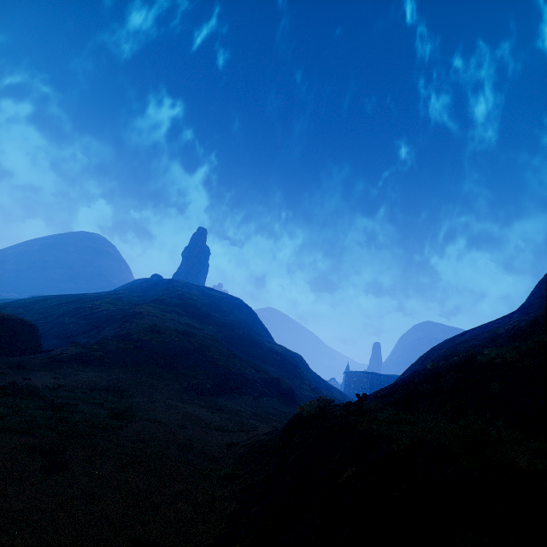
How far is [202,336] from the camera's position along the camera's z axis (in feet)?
138

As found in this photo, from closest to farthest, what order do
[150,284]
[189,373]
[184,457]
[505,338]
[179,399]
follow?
[184,457] < [505,338] < [179,399] < [189,373] < [150,284]

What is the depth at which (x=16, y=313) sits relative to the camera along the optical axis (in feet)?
166

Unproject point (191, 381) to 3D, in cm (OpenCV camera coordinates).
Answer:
(-788, 1033, 2612)

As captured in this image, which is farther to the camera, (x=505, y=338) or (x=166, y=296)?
(x=166, y=296)

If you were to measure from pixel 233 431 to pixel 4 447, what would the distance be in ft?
29.9

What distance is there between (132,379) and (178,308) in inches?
1448

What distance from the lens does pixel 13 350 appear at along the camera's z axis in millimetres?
21812

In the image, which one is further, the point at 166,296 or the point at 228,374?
the point at 166,296

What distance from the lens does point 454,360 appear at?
9523 mm

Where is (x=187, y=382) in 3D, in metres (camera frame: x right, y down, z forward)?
(-8.07, 10.24, 25.70)

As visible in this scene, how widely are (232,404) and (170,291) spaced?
4876cm

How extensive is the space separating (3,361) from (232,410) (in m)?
17.0

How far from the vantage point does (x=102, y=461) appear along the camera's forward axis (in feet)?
23.7

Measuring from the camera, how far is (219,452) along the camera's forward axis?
967 centimetres

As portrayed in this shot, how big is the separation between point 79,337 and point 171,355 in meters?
20.1

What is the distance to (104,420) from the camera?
1057cm

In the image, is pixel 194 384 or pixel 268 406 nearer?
pixel 194 384

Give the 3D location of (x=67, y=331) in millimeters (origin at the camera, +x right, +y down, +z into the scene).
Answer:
(-31249, 8734, 41406)

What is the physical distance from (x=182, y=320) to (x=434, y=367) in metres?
45.6

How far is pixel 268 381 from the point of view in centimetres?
3703

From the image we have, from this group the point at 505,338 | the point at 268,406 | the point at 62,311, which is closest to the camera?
the point at 505,338

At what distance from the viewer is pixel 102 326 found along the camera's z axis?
1592 inches
